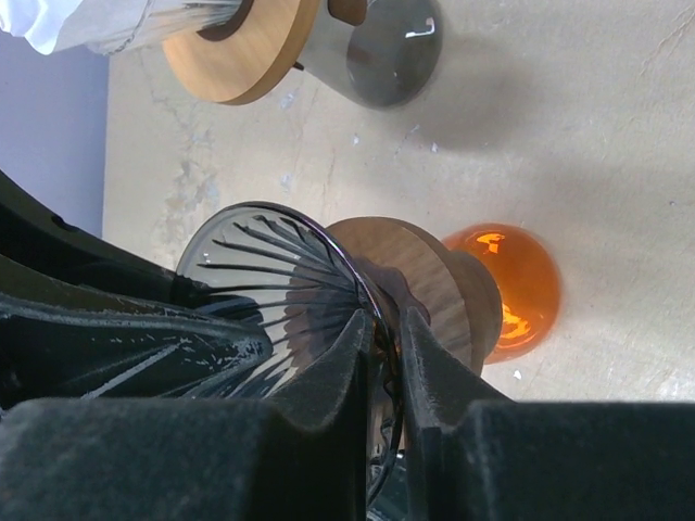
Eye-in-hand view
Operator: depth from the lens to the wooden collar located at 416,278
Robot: Approximately 18.4 cm.
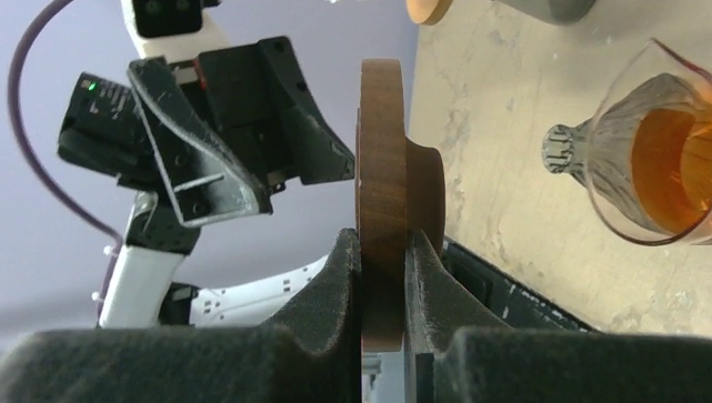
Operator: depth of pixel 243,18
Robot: Approximately 78.5 cm.
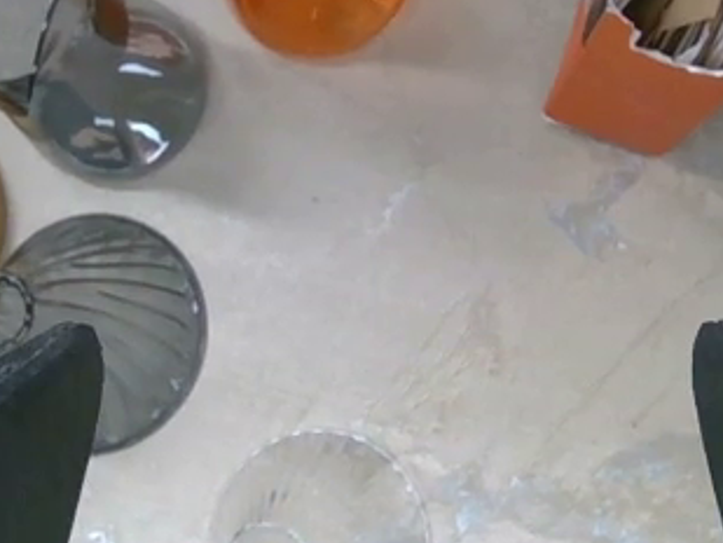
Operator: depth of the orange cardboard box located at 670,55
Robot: Approximately 33.7 cm.
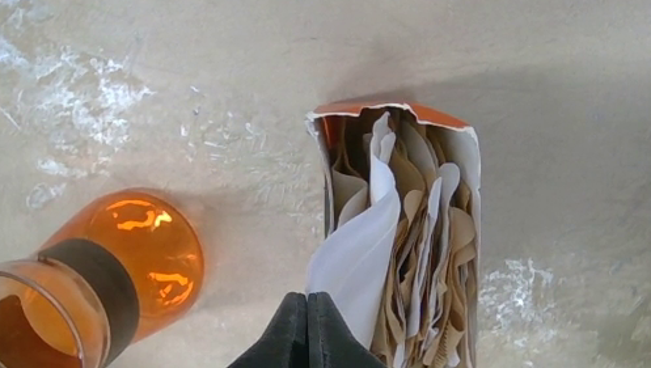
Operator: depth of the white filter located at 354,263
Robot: Approximately 17.3 cm.
